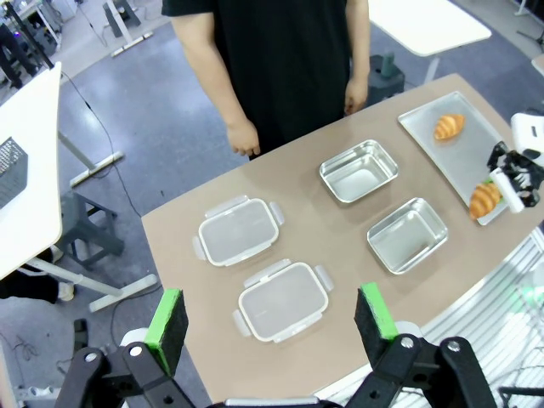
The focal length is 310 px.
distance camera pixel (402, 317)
2.1 ft
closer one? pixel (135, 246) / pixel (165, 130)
pixel (135, 246)
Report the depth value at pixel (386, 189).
2.5 ft
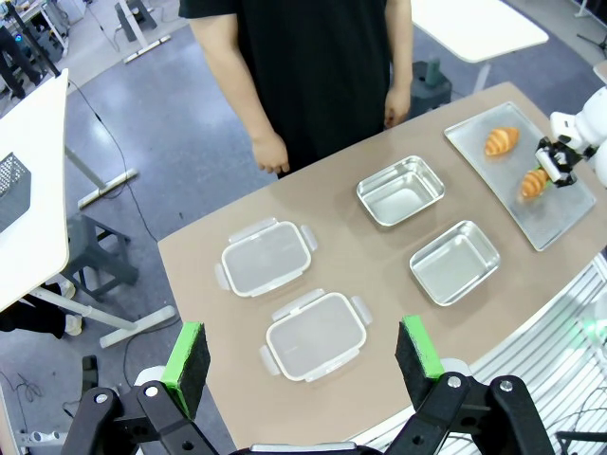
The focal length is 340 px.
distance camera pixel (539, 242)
2.3 ft
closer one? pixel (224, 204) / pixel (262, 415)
pixel (262, 415)
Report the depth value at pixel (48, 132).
3.6 ft
